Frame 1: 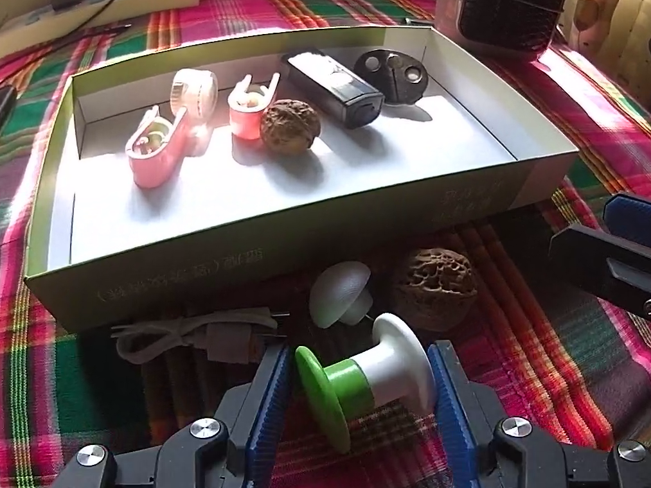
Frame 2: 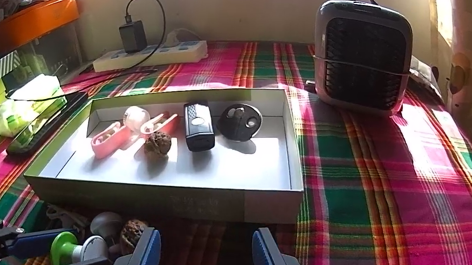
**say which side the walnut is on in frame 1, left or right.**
right

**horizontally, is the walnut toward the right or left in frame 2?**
left

